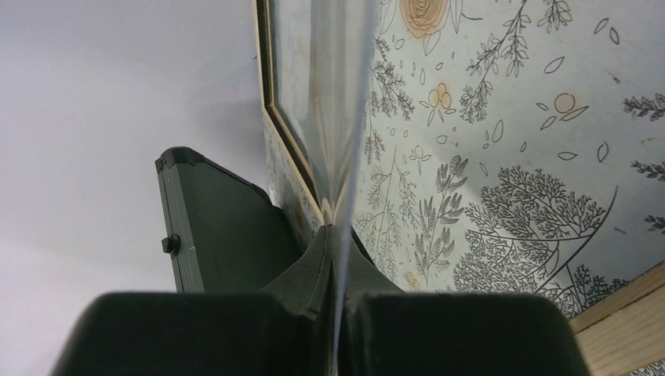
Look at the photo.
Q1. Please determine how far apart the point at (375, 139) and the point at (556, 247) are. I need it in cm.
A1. 14.5 cm

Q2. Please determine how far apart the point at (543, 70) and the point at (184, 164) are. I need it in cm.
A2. 43.5 cm

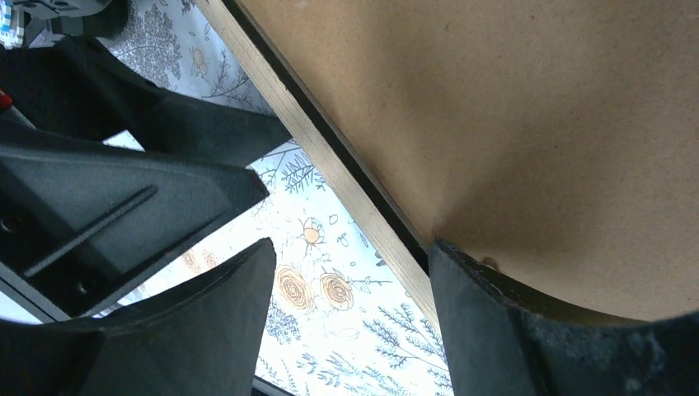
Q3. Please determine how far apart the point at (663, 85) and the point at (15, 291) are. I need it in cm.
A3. 20.1 cm

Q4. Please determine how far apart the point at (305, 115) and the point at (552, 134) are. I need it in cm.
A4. 9.9 cm

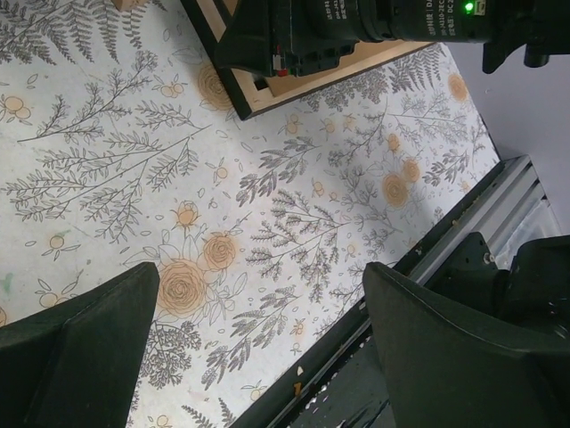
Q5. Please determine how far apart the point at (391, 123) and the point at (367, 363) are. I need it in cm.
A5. 26.1 cm

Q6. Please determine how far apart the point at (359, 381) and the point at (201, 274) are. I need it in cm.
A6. 18.0 cm

